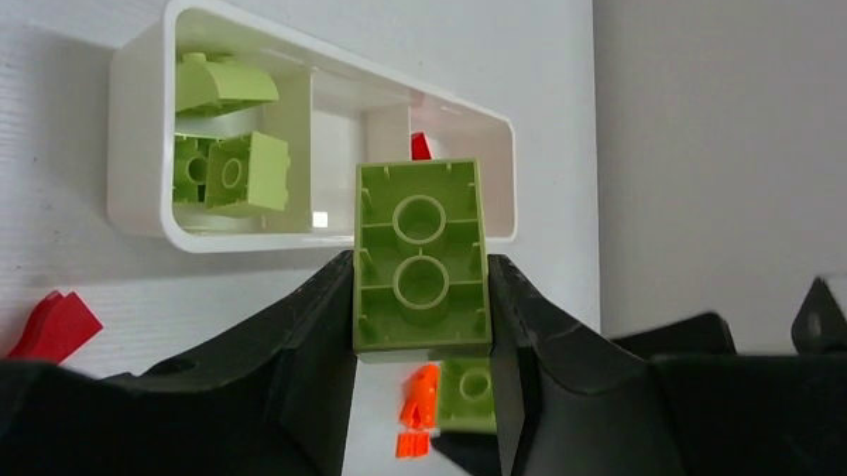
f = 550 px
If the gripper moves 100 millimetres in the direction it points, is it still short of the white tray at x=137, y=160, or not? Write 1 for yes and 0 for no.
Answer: 0
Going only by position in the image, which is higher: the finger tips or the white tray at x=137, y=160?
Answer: the white tray at x=137, y=160
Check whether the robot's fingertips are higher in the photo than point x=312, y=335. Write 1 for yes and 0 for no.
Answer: 1
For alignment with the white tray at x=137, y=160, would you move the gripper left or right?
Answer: left
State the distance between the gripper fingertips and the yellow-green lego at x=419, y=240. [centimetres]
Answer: 2
